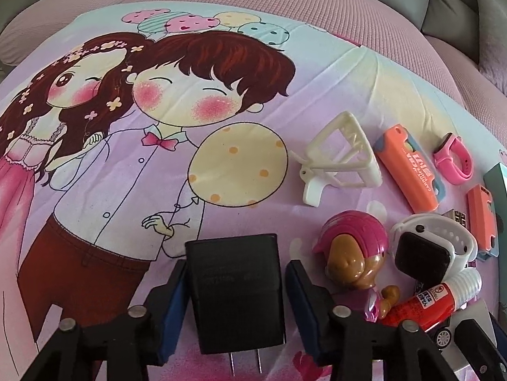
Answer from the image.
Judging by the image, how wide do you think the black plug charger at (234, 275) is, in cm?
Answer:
3.9
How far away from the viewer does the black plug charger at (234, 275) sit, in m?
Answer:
0.098
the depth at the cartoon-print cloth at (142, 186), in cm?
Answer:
14.3
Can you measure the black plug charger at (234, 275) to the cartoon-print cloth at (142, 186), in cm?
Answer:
8.3
